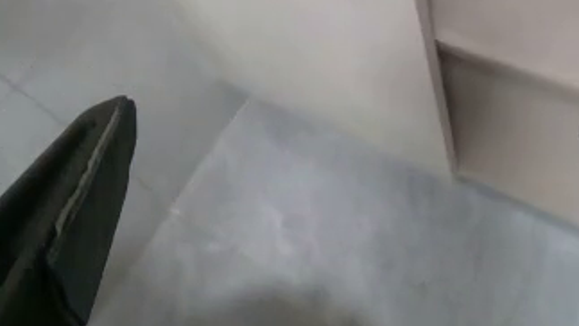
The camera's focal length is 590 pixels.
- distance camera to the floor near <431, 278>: 83.9 cm
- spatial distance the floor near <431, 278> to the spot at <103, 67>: 53.7 cm
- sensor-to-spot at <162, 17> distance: 83.4 cm
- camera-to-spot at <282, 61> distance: 73.9 cm
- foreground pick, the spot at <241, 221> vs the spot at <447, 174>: the spot at <447, 174>
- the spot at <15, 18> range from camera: 67.4 cm
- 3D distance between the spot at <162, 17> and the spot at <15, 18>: 21.0 cm
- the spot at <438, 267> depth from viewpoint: 84.2 cm
